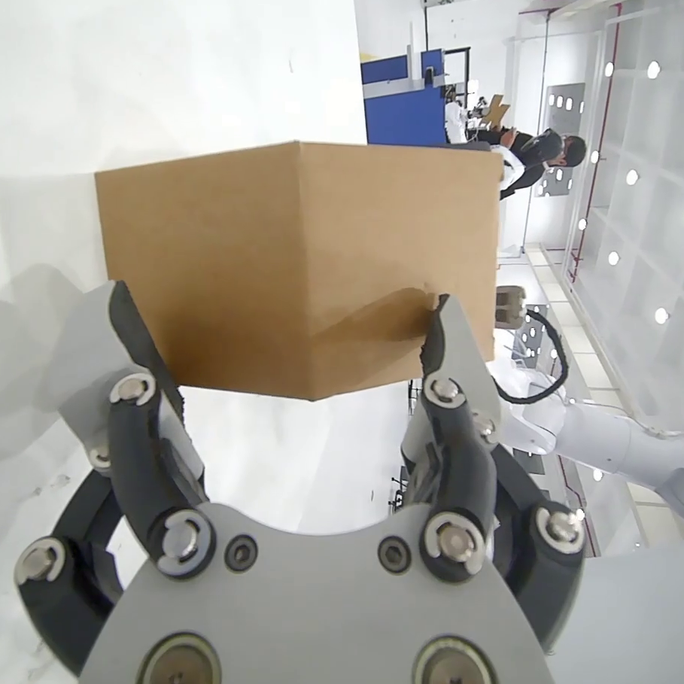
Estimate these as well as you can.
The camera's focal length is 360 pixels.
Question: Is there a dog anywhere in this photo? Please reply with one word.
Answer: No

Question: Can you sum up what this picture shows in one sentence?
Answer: A robot gripper is at a plain brown cardboard box on a white surface, with a bright room, a person and a white robot arm in the background, all seen sideways.

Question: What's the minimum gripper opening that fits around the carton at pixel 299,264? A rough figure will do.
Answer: 8 centimeters

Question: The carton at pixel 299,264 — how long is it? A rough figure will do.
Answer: 15 centimeters

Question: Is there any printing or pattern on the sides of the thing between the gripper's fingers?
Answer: No, the sides we can see are plain brown with no printing, just some shadows.

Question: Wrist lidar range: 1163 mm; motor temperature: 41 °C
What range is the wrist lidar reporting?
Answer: The wrist lidar is reporting 1163 mm.

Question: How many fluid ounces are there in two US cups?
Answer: Two US cups hold 16 US fluid ounces.

